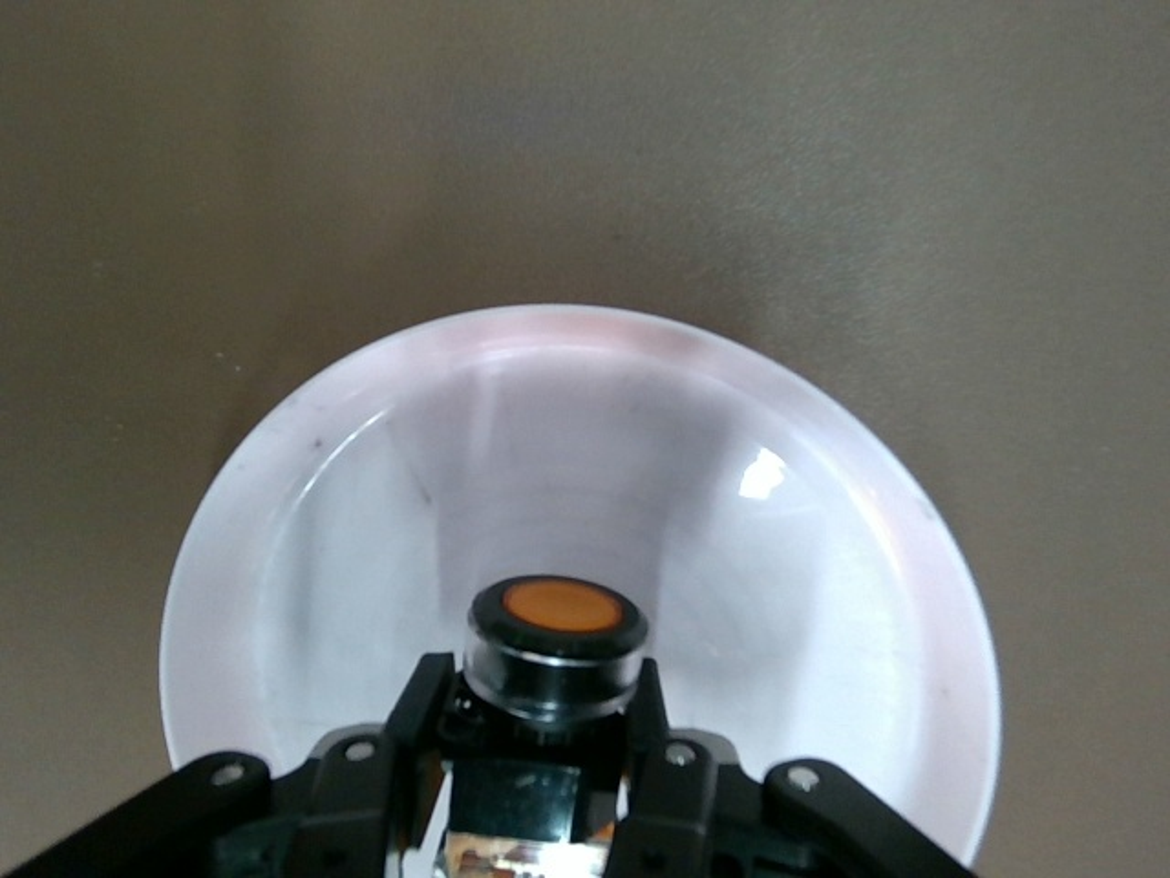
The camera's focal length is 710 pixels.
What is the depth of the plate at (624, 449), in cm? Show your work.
True span: about 17.2 cm
Edges: (197, 512), (983, 610)
Apparent span = sqrt((983 - 197)^2 + (610 - 512)^2) = 792 px
Depth = focal length * true span / apparent span = 710 * 17.2 / 792 = 15.4 cm
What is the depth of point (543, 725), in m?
0.128
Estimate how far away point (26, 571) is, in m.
0.184
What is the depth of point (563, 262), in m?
0.157
